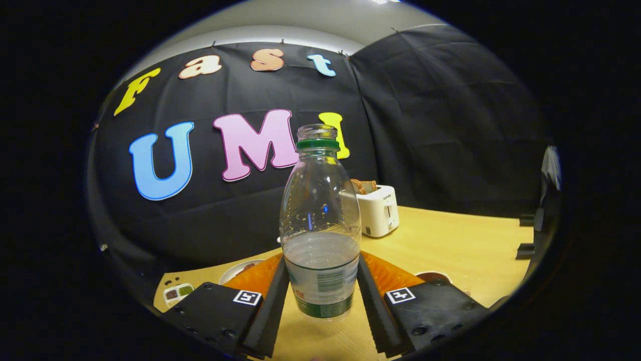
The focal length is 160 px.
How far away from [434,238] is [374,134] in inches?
35.38

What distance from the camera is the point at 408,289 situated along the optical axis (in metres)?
0.066

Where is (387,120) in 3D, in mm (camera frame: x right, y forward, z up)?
(430, 985, 524)

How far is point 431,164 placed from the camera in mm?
860

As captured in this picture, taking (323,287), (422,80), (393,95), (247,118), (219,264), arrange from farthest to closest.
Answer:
(393,95) → (422,80) → (247,118) → (219,264) → (323,287)

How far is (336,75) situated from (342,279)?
49.74 inches

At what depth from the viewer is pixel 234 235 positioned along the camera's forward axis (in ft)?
1.692

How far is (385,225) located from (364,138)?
74.3 centimetres

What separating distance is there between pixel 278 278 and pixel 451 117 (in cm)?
110.9

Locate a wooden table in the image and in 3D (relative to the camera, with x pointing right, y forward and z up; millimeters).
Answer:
(450,245), at (359, 337, -192)

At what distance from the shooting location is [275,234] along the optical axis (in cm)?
61.3

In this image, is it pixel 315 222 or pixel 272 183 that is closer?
pixel 315 222

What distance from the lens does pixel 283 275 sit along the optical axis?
105 millimetres

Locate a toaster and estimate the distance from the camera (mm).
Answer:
[378, 210], 476 mm

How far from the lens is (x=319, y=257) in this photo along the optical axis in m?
0.098

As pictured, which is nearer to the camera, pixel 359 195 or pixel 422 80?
pixel 359 195

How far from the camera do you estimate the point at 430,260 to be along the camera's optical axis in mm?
317

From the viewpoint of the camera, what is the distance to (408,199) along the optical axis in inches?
40.88

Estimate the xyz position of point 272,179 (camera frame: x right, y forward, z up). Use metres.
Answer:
(-0.209, 0.620, 0.033)
